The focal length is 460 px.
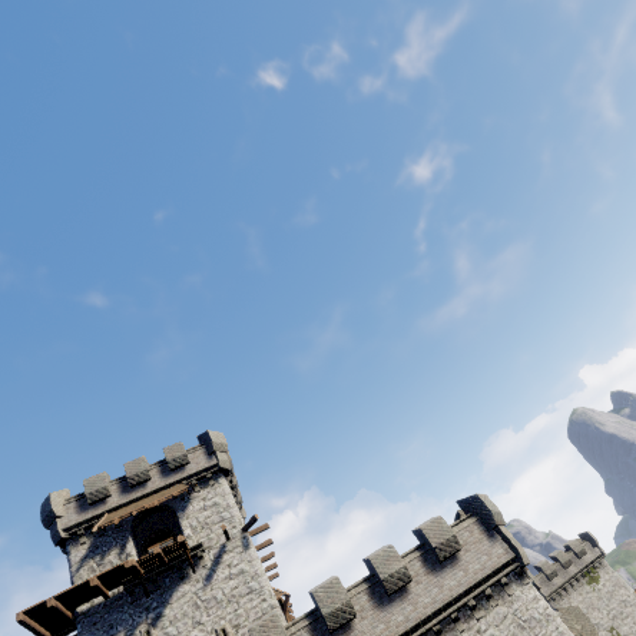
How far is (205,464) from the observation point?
31.9 meters

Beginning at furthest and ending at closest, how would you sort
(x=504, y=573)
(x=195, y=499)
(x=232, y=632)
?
(x=195, y=499) → (x=232, y=632) → (x=504, y=573)

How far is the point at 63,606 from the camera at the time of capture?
2496cm

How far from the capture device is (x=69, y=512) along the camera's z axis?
29.6m

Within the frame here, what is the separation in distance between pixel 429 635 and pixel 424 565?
2.90 metres

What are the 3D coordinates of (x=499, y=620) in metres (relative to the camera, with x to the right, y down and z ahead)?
(8.25, 13.94, 19.08)

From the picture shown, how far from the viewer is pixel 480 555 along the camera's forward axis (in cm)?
2103

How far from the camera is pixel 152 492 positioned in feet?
99.8

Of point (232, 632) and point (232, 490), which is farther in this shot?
point (232, 490)

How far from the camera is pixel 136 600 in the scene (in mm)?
25590

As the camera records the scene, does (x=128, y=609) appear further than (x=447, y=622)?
Yes

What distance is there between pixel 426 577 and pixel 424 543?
1.66 m

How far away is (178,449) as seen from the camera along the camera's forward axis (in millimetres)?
32395

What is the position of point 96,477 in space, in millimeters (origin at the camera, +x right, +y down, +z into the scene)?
(-14388, 10889, 30887)

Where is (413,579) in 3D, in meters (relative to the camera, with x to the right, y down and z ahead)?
(4.53, 12.53, 20.35)

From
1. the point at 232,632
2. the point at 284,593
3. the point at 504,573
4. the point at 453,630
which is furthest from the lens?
the point at 284,593

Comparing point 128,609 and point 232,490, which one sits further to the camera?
point 232,490

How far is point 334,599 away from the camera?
1943cm

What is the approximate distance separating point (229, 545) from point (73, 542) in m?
9.50

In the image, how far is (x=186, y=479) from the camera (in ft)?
102

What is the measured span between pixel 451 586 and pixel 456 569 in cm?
85

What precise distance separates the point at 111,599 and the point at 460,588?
63.8 ft

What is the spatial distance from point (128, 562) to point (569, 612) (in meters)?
25.3
